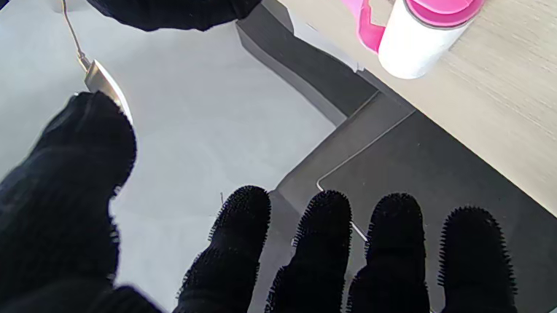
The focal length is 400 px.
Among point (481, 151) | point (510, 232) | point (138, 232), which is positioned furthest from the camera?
point (138, 232)

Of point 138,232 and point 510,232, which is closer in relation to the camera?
point 510,232

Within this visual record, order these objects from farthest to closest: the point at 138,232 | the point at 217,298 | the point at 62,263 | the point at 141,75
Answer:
the point at 141,75 → the point at 138,232 → the point at 217,298 → the point at 62,263

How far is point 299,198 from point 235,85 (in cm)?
26.8

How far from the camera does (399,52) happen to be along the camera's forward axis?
255mm

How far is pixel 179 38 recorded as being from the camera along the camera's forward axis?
0.830 metres

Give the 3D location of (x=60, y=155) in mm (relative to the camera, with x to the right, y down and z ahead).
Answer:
(-40, 0, 71)

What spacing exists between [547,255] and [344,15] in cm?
33.1

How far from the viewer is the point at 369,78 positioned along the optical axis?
0.614 metres

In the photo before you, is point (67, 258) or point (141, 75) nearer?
point (67, 258)

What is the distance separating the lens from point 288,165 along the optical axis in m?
0.585

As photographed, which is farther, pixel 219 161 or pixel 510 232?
pixel 219 161

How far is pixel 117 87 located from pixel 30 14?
11.10 inches

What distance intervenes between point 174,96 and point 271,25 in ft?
0.769

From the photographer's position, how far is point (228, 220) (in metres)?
0.134

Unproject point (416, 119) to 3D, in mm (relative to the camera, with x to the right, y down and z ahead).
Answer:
(189, -52, 552)

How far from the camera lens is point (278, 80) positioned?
684 mm

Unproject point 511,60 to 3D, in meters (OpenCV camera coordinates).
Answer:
(0.144, -0.060, 0.248)

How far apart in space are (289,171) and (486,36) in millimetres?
362

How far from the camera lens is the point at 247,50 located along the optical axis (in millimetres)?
753

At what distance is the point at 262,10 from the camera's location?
792mm

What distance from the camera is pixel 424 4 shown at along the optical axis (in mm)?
203
